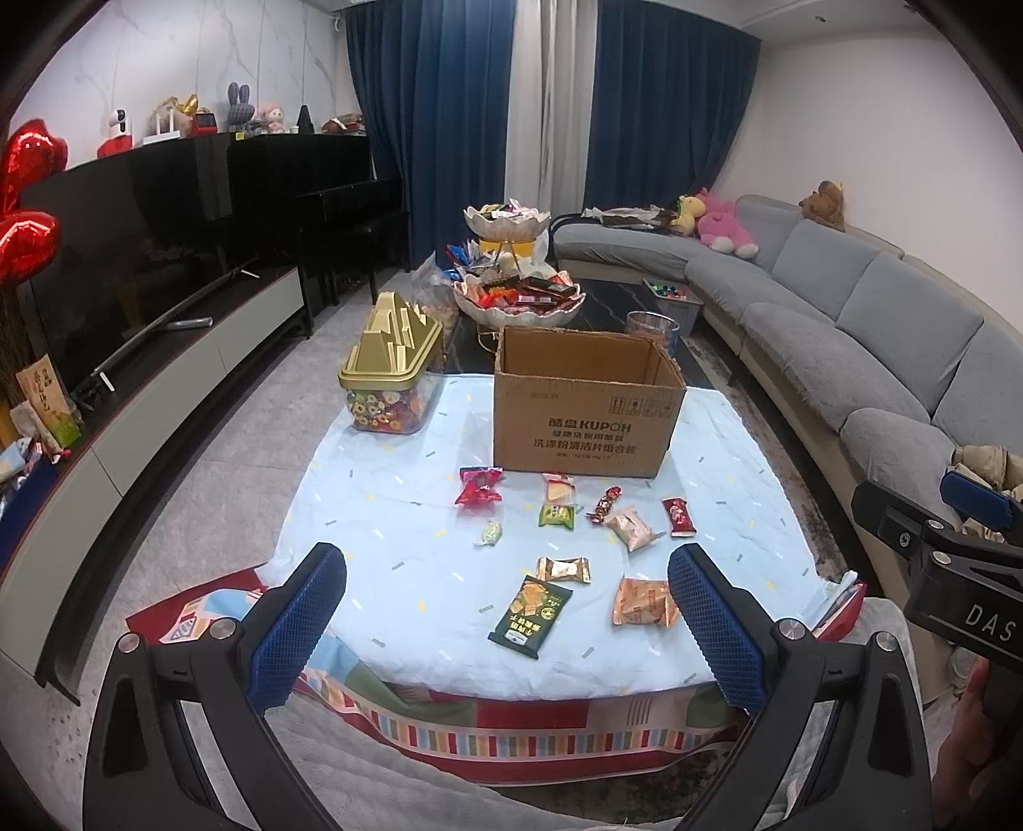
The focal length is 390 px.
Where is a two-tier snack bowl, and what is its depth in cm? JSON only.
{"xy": [520, 296], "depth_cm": 75.5}
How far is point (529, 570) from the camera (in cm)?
42.0
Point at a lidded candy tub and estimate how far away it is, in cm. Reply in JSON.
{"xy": [390, 374], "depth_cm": 53.5}
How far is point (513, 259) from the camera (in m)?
1.099
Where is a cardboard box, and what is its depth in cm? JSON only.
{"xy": [585, 409], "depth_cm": 46.4}
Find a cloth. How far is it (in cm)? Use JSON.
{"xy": [397, 485], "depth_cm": 51.2}
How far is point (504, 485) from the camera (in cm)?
51.9
